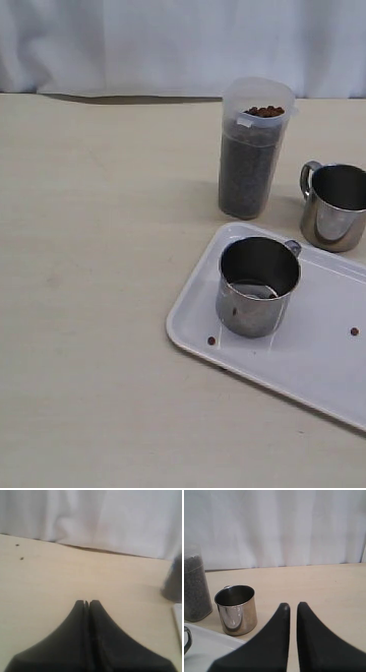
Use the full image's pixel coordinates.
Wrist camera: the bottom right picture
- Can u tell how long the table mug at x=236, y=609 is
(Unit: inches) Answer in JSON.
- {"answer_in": 4.4}
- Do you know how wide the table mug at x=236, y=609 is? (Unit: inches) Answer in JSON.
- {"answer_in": 3.0}
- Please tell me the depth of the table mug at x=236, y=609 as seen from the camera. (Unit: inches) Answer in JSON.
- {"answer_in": 14.6}
